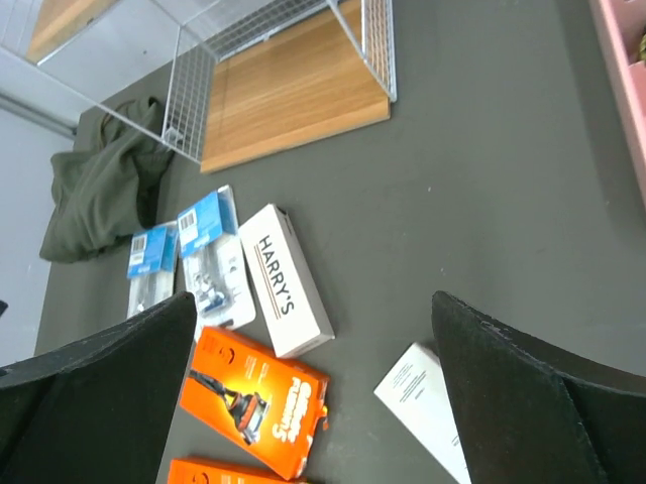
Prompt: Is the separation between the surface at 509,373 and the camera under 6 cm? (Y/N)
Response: N.

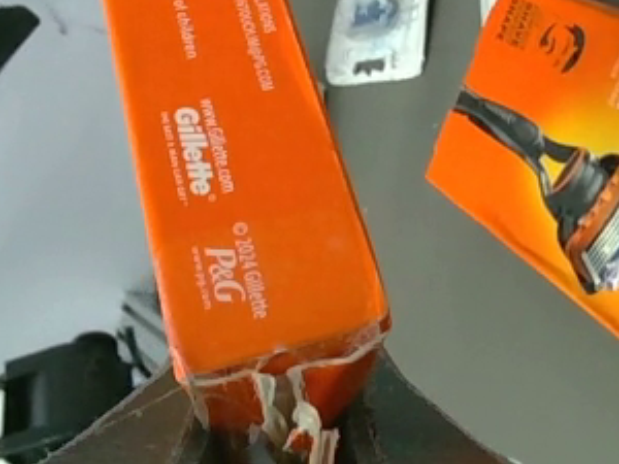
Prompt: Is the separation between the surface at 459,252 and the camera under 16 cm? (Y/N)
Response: N.

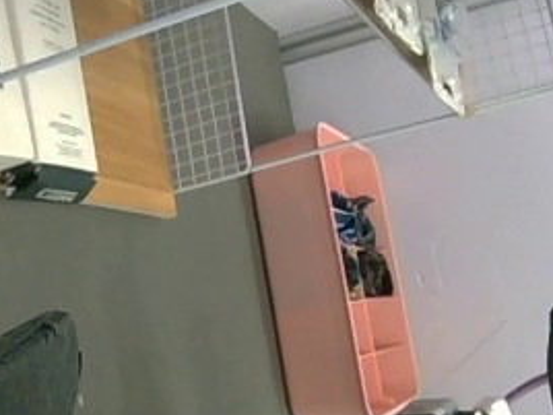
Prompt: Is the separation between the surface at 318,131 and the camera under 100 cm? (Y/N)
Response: Y.

